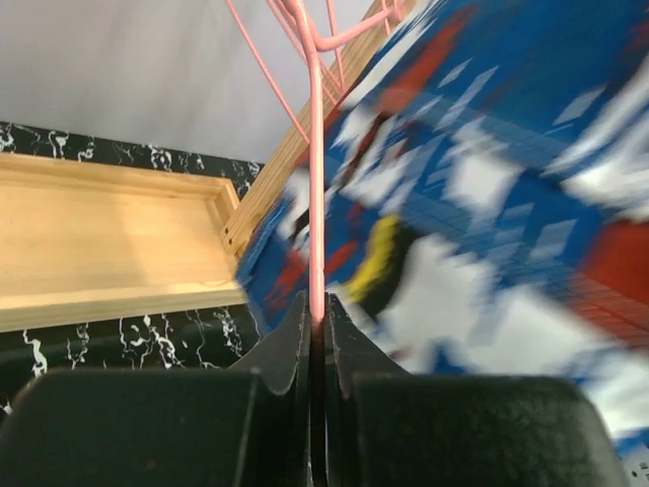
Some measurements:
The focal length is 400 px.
Operator: Tell me: the surface at (352, 223) or the surface at (106, 198), which is nearer the camera? Answer in a sentence.
Robot: The closer one is the surface at (352, 223).
Operator: Tell me: the surface at (369, 48) or the surface at (488, 194), which is nearer the camera? Answer in a sentence.
Robot: The closer one is the surface at (488, 194).
Operator: Tell me: the surface at (465, 113) or the surface at (238, 105), which is nearer the camera? Answer in a sentence.
Robot: The closer one is the surface at (465, 113).
Operator: Depth to the surface at (259, 420), please. Tell me briefly.
Robot: Depth: 0.036 meters.
Operator: If you stretched a string from the surface at (488, 194) straight to the surface at (352, 223), how long would it be? Answer in a sentence.
Robot: That's roughly 0.058 meters.
